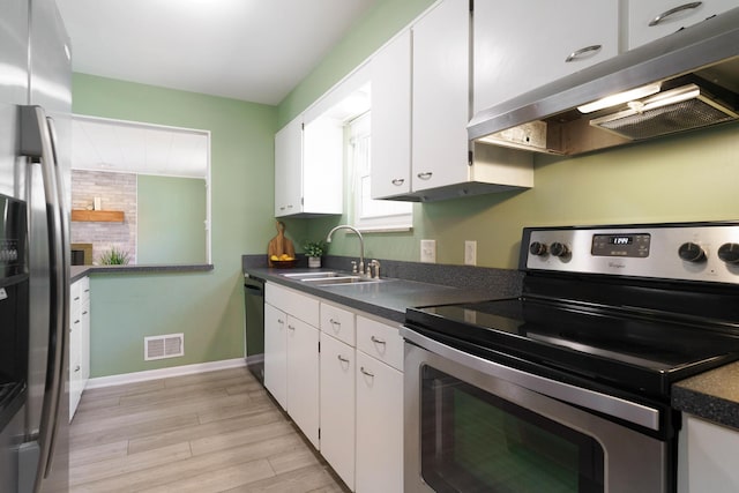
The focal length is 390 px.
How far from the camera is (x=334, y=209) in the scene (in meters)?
3.09

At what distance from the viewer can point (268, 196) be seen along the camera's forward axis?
3.71 metres

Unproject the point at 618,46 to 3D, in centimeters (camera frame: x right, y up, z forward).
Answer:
(61, 49, 96)

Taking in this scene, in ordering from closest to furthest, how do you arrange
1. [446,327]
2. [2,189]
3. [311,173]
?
[2,189] < [446,327] < [311,173]

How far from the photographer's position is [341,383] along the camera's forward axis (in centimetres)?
172

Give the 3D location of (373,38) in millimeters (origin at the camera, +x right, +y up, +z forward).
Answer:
(24, 1223, 2301)

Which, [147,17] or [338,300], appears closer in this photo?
[338,300]

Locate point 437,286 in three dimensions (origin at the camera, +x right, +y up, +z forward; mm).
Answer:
(334, -200, 1932)

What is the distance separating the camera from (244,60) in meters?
2.86

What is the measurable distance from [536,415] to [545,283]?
2.05 ft

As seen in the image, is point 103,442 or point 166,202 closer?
point 103,442

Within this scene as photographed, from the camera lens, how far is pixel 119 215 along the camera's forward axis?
22.2 ft

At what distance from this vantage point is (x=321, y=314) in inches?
74.7

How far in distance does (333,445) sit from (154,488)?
33.6 inches

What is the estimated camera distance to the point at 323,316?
6.15ft

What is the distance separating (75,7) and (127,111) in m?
1.03

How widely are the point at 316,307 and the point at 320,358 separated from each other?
9.8 inches

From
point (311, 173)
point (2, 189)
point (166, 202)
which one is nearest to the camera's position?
point (2, 189)

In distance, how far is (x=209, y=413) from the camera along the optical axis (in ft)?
8.47

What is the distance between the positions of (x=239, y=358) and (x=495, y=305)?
9.59 ft

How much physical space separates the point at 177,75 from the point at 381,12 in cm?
181

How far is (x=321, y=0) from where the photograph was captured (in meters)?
2.18

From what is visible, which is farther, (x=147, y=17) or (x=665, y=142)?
(x=147, y=17)
